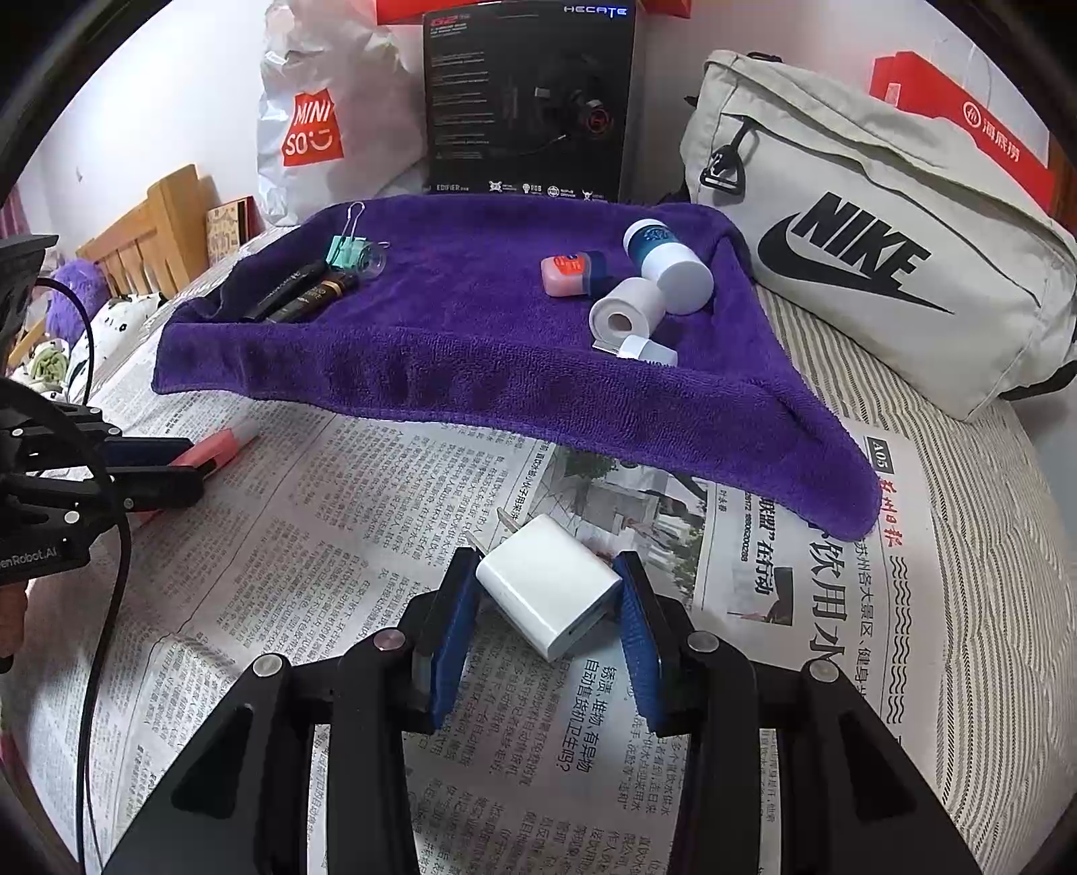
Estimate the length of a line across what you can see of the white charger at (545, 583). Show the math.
Real size ≈ 2.7 cm
Opposite edges: (509, 619), (585, 547)
Apparent size = √((585 − 509)² + (619 − 547)²) = 105 px
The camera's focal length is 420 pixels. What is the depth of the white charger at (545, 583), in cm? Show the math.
Depth = focal length × real size / apparent size = 420 × 2.7 / 105 = 10.8 cm
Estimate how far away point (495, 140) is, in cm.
32.1
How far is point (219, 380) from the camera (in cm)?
17.7
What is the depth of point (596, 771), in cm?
8.5
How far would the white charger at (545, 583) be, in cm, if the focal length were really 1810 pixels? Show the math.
Depth = focal length × real size / apparent size = 1810 × 2.7 / 105 = 46.5 cm
